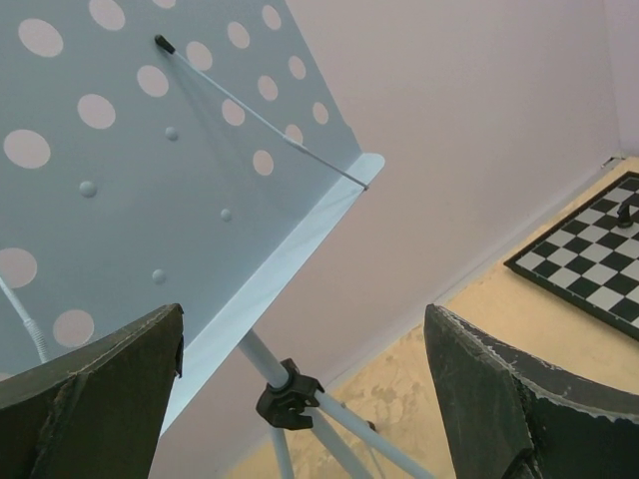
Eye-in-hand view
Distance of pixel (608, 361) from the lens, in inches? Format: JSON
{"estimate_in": 22.5}

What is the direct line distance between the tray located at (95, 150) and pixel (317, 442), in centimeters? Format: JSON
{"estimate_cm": 59.9}

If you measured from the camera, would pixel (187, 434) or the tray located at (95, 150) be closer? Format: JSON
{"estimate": "tray located at (95, 150)"}

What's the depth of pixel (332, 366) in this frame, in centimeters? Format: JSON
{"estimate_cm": 78.6}

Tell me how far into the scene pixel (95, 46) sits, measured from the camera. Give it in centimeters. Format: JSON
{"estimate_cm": 24.5}

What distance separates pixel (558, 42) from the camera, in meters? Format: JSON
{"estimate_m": 0.758}

